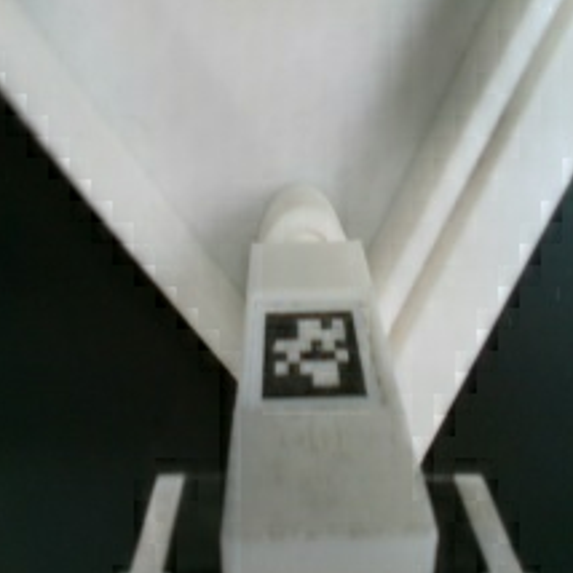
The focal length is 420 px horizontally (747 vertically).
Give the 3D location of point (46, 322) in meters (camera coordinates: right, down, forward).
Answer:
(-0.091, 0.008, 0.162)

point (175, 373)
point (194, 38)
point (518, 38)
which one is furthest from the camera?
point (175, 373)

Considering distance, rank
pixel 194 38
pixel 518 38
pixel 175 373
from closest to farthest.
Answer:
pixel 518 38 → pixel 194 38 → pixel 175 373

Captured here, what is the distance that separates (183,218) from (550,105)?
121 millimetres

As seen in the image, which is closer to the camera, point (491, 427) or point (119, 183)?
point (119, 183)

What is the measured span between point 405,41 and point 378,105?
0.049 ft

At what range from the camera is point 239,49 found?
0.481ft

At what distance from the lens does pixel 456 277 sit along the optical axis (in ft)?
0.443

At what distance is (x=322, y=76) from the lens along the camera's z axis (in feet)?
0.489

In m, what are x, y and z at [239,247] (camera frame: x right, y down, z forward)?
(-0.017, -0.008, 0.157)

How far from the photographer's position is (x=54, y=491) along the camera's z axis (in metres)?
0.173

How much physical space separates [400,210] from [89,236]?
4.46 inches

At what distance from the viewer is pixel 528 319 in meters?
0.169

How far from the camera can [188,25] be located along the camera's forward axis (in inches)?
5.69

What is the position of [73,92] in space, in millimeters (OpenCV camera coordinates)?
(-72, -37, 144)

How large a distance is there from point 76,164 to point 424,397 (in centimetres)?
11.7

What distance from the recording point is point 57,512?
0.175 meters

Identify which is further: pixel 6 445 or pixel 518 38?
pixel 6 445

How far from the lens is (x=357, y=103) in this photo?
5.94 inches

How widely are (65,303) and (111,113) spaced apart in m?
0.046

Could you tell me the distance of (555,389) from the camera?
174 mm

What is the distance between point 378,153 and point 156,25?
0.268 feet

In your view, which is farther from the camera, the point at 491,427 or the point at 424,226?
the point at 491,427
